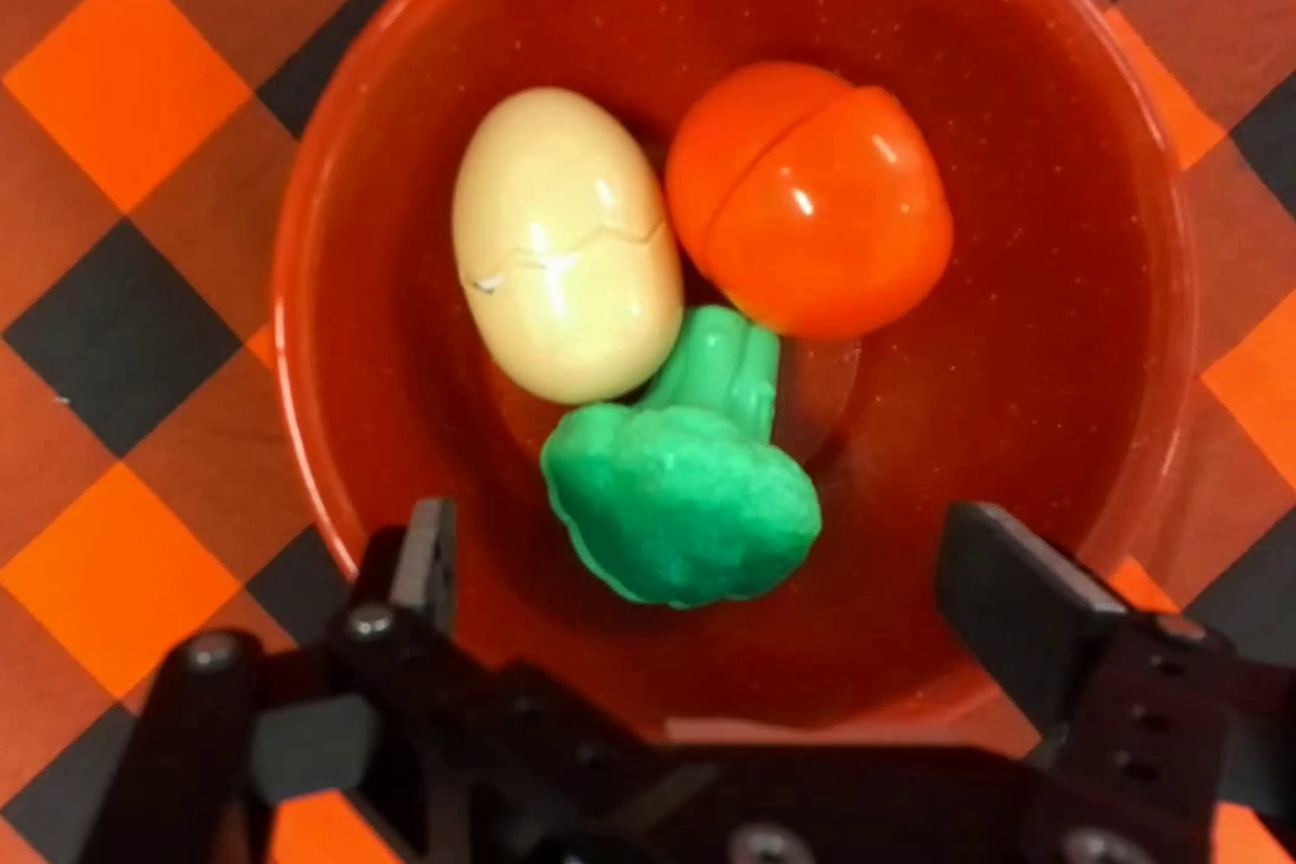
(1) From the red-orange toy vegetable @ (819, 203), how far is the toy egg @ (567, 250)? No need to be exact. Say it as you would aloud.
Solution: two inches
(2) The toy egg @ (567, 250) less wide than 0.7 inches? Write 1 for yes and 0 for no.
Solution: 0
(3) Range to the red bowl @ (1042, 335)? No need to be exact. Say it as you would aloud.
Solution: seven inches
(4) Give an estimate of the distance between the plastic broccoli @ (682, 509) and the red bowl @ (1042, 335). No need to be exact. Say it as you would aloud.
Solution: three inches
